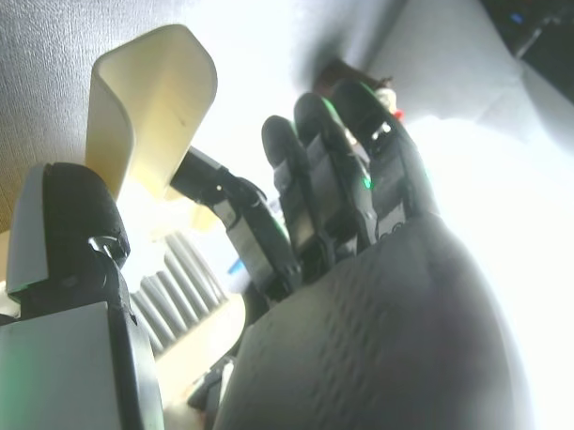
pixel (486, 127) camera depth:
0.30m.
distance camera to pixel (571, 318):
0.34m.
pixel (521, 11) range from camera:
2.87m.
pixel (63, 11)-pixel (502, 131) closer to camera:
Pixel (63, 11).
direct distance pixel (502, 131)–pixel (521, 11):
3.83m.
